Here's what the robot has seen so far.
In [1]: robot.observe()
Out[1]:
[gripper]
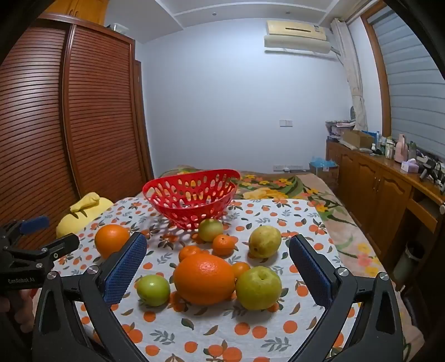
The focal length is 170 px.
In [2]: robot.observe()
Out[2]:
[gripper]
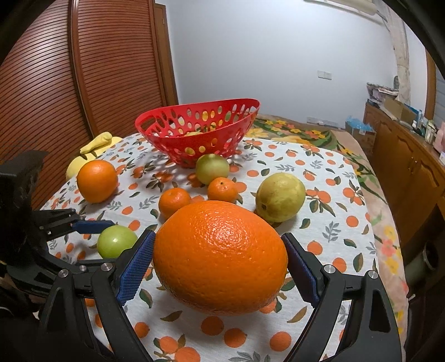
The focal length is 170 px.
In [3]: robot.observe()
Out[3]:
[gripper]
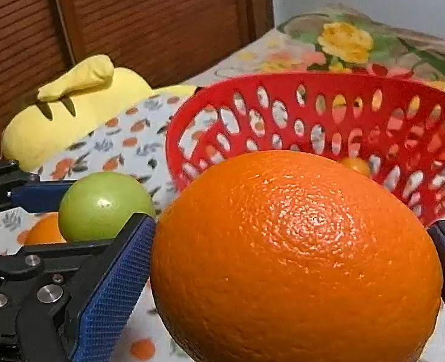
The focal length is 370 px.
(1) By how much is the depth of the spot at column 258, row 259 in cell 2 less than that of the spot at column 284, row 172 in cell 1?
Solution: 216.2 centimetres
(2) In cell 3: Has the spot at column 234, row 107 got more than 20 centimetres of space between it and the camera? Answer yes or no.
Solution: yes
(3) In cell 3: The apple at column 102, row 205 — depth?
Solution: approx. 17.3 centimetres
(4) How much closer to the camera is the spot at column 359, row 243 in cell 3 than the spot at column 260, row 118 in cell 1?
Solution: 195.6 centimetres
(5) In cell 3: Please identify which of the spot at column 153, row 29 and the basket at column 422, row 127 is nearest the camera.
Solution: the basket at column 422, row 127
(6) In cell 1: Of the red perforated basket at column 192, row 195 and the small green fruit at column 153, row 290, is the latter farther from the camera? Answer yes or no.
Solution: no
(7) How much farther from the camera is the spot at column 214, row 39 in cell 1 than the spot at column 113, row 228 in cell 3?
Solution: 150.1 centimetres
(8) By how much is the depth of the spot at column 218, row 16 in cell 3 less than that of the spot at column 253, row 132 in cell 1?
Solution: 89.4 centimetres
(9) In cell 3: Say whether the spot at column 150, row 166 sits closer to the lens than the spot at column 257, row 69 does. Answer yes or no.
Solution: yes
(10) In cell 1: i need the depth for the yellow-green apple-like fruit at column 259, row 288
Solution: approx. 17.4 centimetres
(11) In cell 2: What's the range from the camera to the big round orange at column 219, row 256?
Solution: approx. 7.4 centimetres
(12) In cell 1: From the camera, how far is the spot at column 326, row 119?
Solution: approx. 184.2 centimetres
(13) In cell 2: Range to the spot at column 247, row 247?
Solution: approx. 7.7 centimetres
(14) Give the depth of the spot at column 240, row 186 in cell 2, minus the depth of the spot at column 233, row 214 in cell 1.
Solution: -18.1 centimetres
